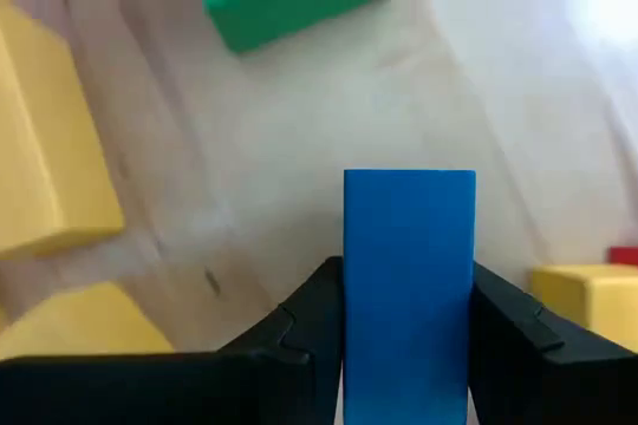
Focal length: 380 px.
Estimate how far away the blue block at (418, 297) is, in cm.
8.1
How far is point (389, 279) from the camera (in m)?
0.082
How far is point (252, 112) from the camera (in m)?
0.123
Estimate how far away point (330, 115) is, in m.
0.126
